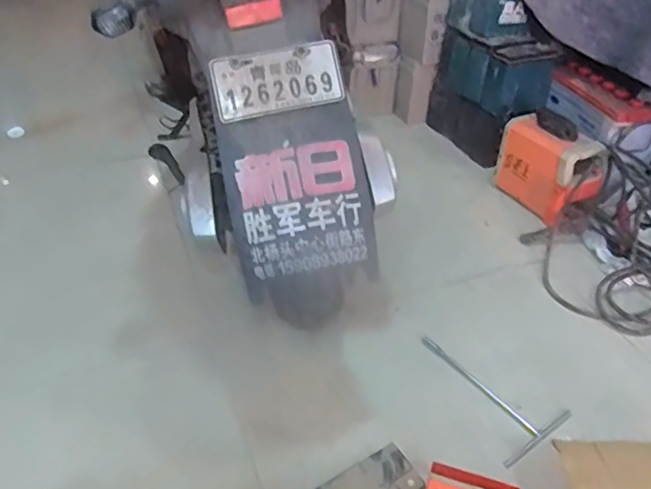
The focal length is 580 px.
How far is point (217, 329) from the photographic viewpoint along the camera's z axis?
122.7 centimetres

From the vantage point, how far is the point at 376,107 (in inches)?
78.41

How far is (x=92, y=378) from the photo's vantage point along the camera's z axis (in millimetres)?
1147

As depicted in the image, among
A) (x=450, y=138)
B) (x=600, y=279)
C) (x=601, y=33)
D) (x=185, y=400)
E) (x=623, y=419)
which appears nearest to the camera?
(x=623, y=419)

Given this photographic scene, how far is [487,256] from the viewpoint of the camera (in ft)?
4.63

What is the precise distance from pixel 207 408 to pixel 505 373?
583mm

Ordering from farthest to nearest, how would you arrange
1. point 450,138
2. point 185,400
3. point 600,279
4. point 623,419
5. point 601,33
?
point 450,138 → point 601,33 → point 600,279 → point 185,400 → point 623,419

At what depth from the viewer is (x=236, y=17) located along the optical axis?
84.2 centimetres

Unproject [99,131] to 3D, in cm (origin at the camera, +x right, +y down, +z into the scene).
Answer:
(-78.7, -39.4, 202.5)

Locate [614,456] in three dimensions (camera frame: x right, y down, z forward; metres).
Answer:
(0.377, 0.276, 0.758)

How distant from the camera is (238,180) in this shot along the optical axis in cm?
86.0

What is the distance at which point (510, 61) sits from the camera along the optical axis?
4.956ft

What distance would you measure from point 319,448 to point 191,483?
0.765 feet

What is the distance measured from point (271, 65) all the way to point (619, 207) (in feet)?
3.45

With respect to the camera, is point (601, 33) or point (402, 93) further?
point (402, 93)

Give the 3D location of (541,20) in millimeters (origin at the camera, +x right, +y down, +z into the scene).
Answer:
(581, -601, 1560)

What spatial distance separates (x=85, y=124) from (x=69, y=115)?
0.07 m

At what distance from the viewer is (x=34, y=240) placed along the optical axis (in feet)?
4.83

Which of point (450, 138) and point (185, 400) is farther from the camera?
point (450, 138)

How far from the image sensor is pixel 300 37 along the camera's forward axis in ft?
2.92

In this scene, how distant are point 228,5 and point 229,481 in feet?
2.55

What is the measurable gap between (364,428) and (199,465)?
30.5cm

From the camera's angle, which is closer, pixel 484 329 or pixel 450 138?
pixel 484 329
